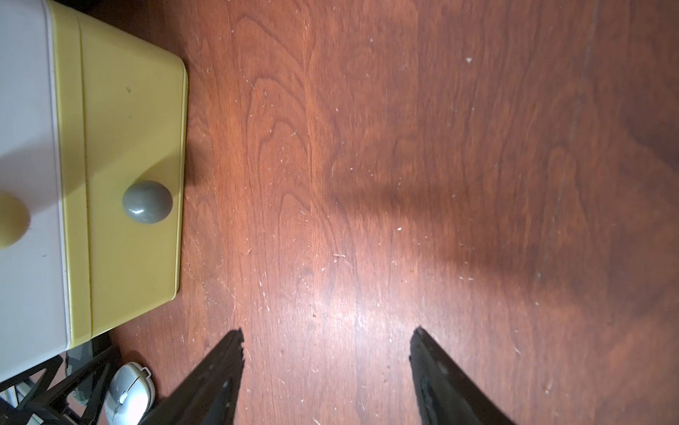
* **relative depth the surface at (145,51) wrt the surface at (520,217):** 4.6 centimeters
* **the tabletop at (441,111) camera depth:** 11.6 centimeters
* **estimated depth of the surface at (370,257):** 13.9 centimeters
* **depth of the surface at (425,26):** 11.4 centimeters
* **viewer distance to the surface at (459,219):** 11.8 centimeters
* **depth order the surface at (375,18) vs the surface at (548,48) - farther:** The surface at (375,18)
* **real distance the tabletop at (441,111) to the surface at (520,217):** 5.8 centimeters
